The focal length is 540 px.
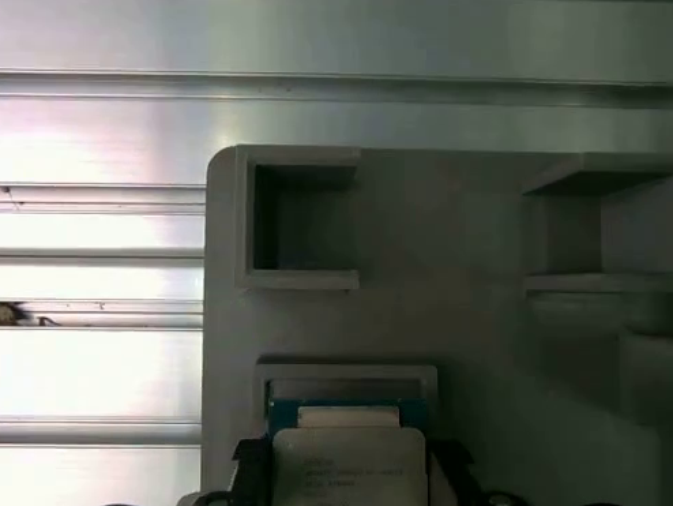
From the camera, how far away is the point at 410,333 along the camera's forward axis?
0.595ft

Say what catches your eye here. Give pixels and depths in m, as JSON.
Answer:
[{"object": "grey tray", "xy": [454, 217], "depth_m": 0.184}]

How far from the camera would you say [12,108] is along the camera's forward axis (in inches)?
7.20

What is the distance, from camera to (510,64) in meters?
0.194

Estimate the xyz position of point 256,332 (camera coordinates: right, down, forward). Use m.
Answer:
(-0.027, 0.026, 0.178)

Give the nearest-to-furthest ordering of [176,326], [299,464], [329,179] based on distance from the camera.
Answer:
1. [299,464]
2. [329,179]
3. [176,326]

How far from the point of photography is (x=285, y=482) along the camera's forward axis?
0.142 m

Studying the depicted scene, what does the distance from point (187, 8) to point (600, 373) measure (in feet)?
0.627

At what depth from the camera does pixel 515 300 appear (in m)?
0.184

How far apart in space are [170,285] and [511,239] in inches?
4.63

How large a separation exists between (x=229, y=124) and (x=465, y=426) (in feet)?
0.428

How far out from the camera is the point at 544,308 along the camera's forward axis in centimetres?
18.5

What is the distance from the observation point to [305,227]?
7.12 inches

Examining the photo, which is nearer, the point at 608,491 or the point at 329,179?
the point at 329,179

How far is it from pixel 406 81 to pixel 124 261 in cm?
11.8

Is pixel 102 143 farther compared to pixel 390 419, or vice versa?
pixel 102 143

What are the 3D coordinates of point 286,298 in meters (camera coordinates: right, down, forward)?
(-0.017, 0.015, 0.179)

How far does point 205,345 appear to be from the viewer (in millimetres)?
177
